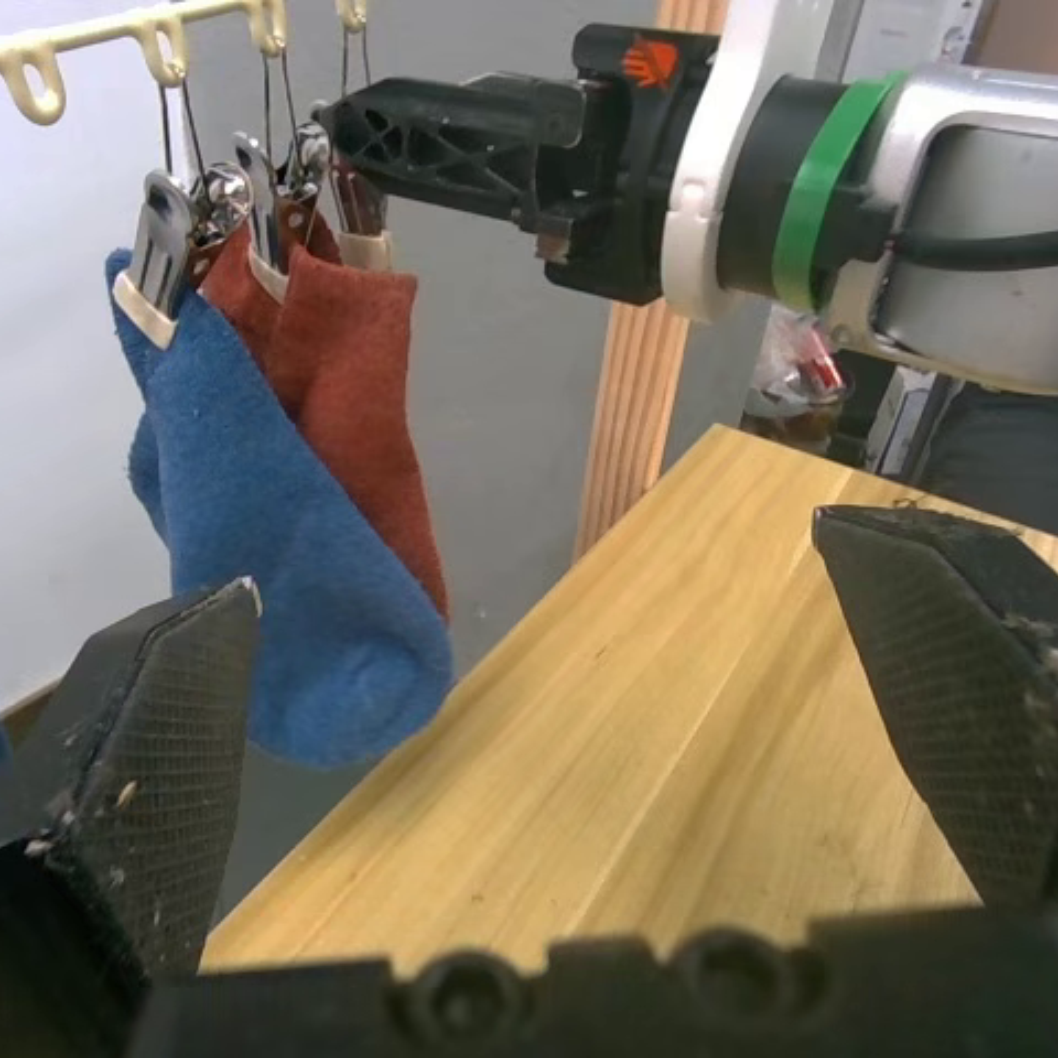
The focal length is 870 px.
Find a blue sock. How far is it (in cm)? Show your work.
Location: (239, 497)
Endpoints: (172, 572), (335, 485)
Apparent size = √((335 - 172)² + (572 - 485)²) = 185 px
Real size ≈ 5.4 cm
Depth = focal length · real size / apparent size = 870 · 5.4 / 185 = 25.4 cm
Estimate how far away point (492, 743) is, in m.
0.355
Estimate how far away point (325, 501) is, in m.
0.237
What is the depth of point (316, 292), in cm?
21.7
